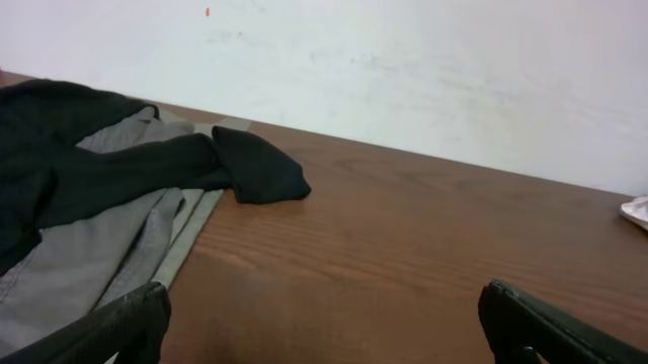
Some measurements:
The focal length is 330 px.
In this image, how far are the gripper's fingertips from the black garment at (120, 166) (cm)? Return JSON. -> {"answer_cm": 31.0}
